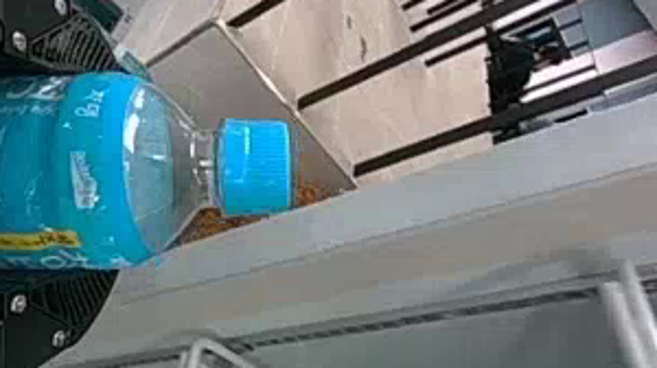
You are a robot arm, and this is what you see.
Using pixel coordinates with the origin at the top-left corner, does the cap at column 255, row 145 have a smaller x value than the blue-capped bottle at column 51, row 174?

no

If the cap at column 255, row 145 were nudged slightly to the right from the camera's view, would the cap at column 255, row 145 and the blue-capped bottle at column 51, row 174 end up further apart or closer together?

further apart

